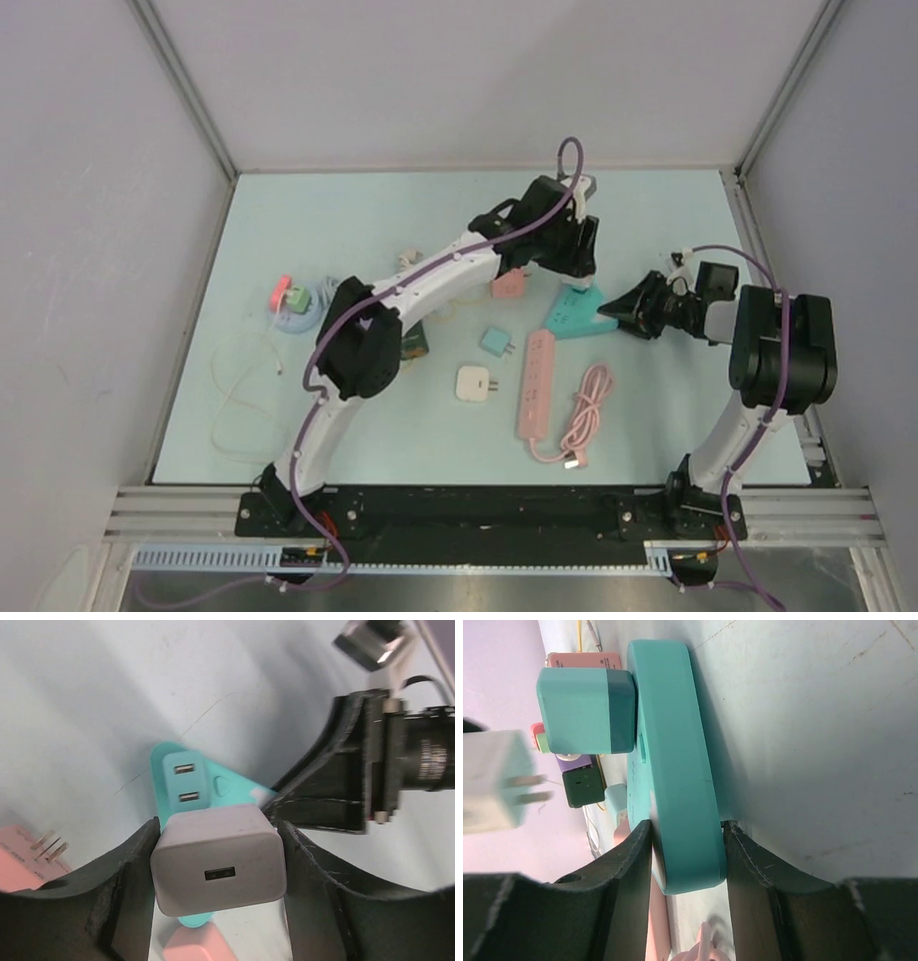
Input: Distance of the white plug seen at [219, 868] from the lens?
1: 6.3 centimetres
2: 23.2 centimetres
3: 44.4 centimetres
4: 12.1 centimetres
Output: 4: 12.1 centimetres
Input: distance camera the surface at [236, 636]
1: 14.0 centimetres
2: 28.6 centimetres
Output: 2: 28.6 centimetres
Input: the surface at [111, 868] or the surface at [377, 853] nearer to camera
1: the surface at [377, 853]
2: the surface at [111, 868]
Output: 2: the surface at [111, 868]
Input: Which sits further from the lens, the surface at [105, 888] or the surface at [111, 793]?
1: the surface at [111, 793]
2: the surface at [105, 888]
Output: 1: the surface at [111, 793]
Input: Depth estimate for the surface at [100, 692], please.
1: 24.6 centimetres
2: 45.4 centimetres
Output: 1: 24.6 centimetres
